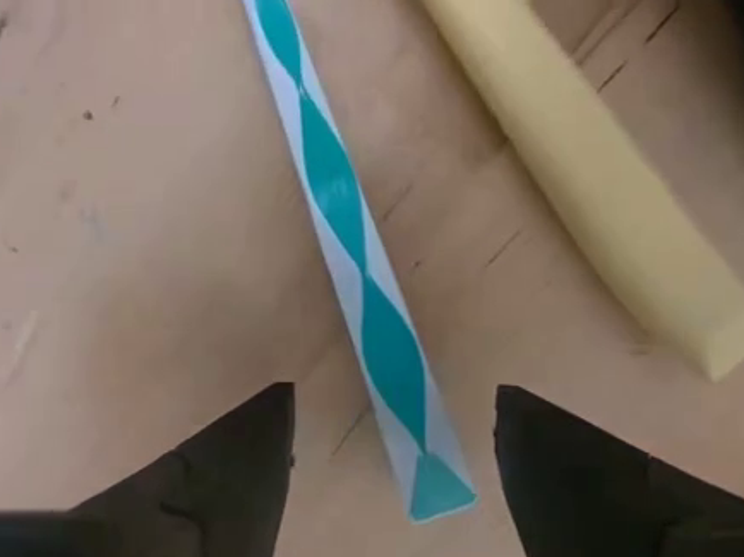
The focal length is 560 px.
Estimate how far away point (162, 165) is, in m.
0.108
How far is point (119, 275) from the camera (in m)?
0.111
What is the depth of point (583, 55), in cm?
10.8
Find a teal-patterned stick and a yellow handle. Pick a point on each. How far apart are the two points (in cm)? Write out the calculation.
Teal-patterned stick: pixel (417, 434), depth ≈ 10.7 cm
Yellow handle: pixel (669, 276), depth ≈ 10.7 cm
Difference across the image ≈ 5.7 cm
Depth difference = 10.7 − 10.7 = 0.0 cm
Total distance = √(difference across the image² + depth difference²) = √(5.7² + 0.0²) = 5.7 cm
